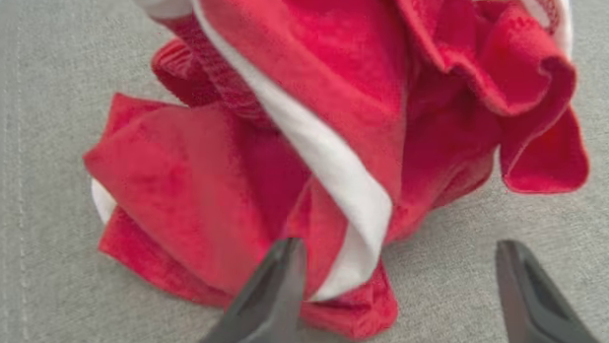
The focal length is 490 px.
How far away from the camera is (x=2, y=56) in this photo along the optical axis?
0.272 meters

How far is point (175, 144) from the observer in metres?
0.155

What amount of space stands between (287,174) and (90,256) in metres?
0.089

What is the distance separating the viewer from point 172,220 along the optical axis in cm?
15.5

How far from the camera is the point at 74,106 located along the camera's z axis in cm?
24.0

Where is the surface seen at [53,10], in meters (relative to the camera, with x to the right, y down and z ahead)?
(-0.129, -0.082, 0.294)

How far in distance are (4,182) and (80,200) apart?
34mm

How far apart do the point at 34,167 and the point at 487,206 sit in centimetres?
18.9

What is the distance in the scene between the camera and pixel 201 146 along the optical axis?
0.150 m

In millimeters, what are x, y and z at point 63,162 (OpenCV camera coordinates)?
(-96, -3, 217)

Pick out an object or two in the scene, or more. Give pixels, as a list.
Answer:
- red garment [342, 54]

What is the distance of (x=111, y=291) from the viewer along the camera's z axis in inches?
7.02

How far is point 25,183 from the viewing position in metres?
0.211

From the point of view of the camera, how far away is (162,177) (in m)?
0.156

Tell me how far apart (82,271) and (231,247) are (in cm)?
6.9
